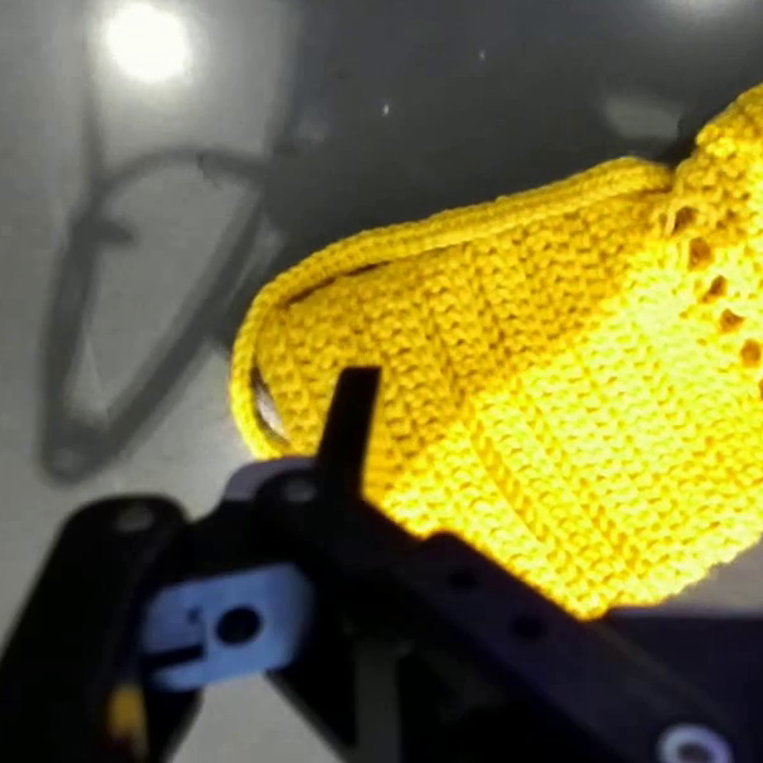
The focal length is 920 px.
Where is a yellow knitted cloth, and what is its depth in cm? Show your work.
Position in the image: (636, 329)
Opposite edges: (545, 187), (694, 580)
Apparent size = sqrt((694 - 545)**2 + (580 - 187)**2) = 420 px
Real size ~ 16.3 cm
Distance from the camera = focal length * real size / apparent size = 920 * 16.3 / 420 = 35.7 cm
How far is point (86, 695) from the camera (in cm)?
8.1
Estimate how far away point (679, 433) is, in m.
0.365
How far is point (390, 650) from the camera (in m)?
0.092
